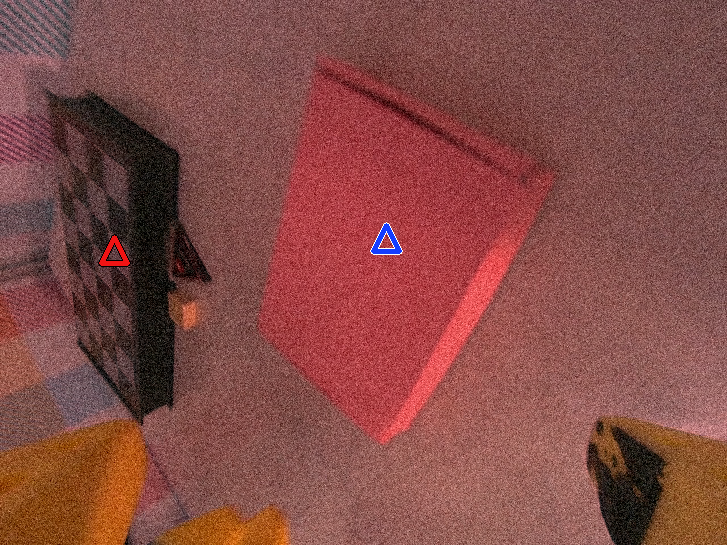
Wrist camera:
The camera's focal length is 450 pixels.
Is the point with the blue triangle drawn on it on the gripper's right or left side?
Right
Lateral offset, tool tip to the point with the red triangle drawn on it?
Left 0.252 metres
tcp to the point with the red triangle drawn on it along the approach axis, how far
0.347 metres
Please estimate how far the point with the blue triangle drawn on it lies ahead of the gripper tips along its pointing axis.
0.151 metres
